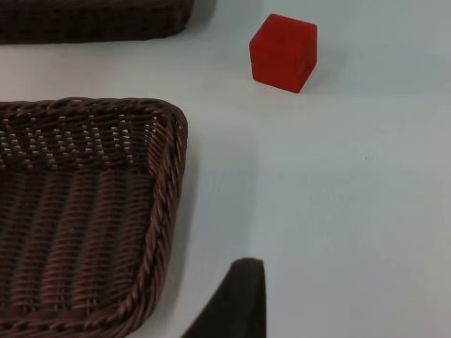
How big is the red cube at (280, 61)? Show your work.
Real size ≈ 6.5 cm
Endpoints: (274, 86), (292, 19)
Apparent size = sqrt((292 - 274)^2 + (86 - 19)^2) = 69 px
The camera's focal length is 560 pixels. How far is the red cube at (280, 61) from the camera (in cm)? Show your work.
Distance = focal length * real size / apparent size = 560 * 6.5 / 69 = 52.8 cm
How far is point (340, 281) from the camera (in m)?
0.412
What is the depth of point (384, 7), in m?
0.621
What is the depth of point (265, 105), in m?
0.532
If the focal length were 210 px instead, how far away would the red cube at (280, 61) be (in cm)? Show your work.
Distance = focal length * real size / apparent size = 210 * 6.5 / 69 = 19.8 cm
